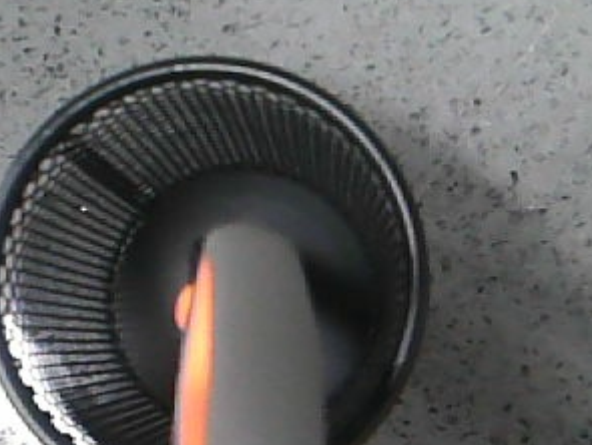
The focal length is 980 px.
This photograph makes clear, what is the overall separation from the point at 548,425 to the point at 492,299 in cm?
3.8

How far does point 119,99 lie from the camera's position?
0.197 metres

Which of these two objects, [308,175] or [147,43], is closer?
[308,175]

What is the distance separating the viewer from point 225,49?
11.60 inches

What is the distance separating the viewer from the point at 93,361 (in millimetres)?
245

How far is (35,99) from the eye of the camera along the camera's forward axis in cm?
29.4

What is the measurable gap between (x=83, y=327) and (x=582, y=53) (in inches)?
6.36

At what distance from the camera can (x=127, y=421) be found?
0.232 m

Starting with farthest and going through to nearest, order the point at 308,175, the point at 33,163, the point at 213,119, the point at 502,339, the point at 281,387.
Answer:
the point at 502,339 > the point at 308,175 > the point at 213,119 > the point at 33,163 > the point at 281,387

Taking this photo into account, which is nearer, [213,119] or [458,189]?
[213,119]

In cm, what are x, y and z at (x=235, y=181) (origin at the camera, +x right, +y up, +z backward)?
(-1.7, 1.2, -27.8)

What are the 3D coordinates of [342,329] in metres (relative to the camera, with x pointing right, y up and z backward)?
(0.013, -0.030, -0.270)

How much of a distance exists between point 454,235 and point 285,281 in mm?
196

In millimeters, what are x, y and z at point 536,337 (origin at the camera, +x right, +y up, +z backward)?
(67, -33, -280)

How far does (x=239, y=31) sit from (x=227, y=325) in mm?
218

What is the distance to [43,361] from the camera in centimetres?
21.0

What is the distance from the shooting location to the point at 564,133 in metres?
0.288

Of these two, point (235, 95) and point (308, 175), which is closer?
point (235, 95)

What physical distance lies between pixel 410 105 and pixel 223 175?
0.059 meters

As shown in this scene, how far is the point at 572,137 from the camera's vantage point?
28.8cm

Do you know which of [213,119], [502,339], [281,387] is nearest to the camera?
[281,387]

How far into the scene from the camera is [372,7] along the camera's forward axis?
0.295m

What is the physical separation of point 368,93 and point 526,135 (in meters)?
0.047
